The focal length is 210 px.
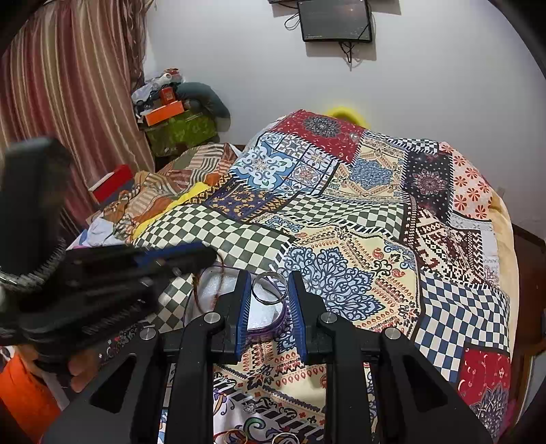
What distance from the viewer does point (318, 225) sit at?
0.975 feet

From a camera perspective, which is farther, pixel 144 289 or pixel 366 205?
pixel 366 205

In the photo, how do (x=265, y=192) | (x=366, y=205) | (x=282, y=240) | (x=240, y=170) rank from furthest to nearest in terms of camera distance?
(x=240, y=170) > (x=265, y=192) > (x=366, y=205) > (x=282, y=240)

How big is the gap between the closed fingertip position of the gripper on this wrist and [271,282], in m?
0.086

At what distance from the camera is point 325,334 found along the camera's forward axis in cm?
7.2

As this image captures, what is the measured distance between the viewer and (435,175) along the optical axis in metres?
0.409

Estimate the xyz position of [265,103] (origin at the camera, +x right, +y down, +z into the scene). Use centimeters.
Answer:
(-0.3, -85.4, 130.4)

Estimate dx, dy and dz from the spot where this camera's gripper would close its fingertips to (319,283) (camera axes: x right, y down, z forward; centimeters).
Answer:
(5.7, 2.6, 9.0)

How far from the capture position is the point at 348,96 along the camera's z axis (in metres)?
1.011

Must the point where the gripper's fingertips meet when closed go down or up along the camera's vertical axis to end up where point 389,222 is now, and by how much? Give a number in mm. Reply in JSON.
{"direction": "up", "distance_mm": 41}

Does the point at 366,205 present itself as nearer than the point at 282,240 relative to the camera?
No

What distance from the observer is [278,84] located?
3.805 feet

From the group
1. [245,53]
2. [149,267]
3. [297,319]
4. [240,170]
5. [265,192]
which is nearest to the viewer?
[297,319]

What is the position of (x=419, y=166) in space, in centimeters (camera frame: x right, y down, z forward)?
(41.5, -15.9, 44.5)

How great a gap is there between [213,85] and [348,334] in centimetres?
178.1

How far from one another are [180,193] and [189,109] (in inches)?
33.11

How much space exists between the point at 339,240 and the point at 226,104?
158.3cm

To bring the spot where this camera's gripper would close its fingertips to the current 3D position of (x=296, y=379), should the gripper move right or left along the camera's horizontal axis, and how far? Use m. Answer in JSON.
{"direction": "right", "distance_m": 0.023}

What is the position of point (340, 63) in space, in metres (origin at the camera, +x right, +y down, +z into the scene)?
(0.427, -0.926, 0.886)

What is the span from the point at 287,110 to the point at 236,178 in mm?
1103

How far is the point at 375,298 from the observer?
18.2 cm

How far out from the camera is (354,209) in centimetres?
33.5

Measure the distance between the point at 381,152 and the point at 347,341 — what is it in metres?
0.580

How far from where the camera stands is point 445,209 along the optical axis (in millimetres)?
353

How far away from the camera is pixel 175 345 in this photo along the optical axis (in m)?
0.065

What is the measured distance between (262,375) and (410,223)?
0.299m

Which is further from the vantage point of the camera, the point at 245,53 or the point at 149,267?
the point at 245,53
